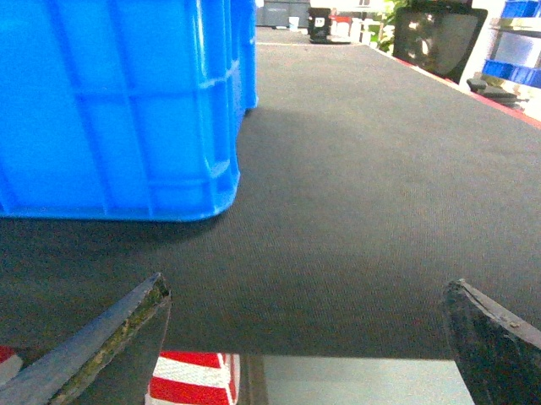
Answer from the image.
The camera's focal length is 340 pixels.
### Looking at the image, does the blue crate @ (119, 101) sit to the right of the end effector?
no

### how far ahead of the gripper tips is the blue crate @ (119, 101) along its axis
The gripper's remaining advance to be level with the blue crate @ (119, 101) is 110 millimetres.

